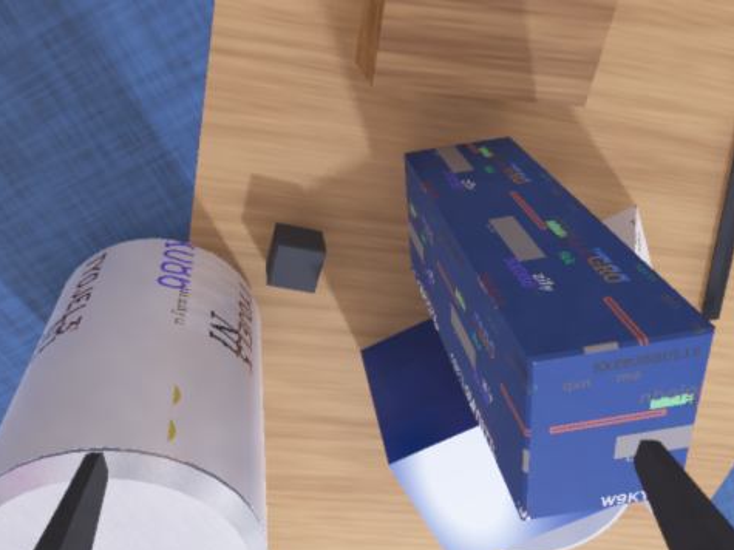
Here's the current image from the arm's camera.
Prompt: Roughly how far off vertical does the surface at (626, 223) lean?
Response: 0°

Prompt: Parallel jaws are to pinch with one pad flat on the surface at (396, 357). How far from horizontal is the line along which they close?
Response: 0°

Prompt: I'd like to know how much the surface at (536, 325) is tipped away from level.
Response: 90°

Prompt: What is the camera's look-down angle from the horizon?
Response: 59°

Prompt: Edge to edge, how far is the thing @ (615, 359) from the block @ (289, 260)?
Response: 1.2in

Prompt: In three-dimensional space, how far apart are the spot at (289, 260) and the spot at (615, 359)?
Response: 4.7in

